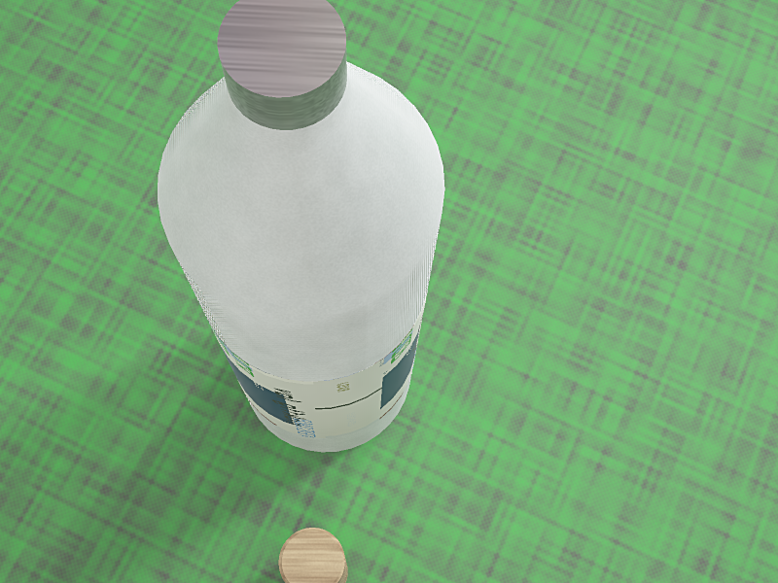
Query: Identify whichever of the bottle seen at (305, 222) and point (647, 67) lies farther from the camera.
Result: Point (647, 67)
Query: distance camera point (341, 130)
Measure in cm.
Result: 25.7cm
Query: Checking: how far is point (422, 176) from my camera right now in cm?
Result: 29.5cm
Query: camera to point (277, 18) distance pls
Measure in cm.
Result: 23.6cm
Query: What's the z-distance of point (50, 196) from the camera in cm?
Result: 55.7cm
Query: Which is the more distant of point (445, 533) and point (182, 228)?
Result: Point (445, 533)
